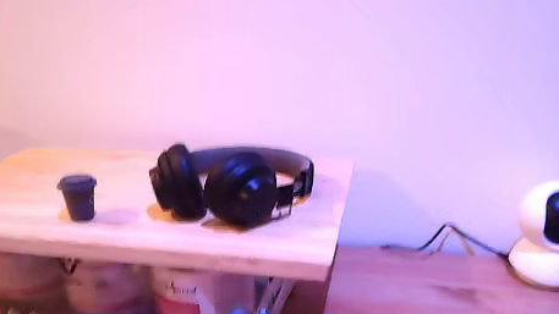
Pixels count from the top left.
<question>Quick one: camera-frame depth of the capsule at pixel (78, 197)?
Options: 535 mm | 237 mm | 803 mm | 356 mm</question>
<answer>535 mm</answer>
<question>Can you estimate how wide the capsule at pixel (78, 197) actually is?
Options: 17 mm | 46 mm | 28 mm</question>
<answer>28 mm</answer>
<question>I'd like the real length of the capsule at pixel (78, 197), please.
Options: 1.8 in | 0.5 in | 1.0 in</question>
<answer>1.8 in</answer>
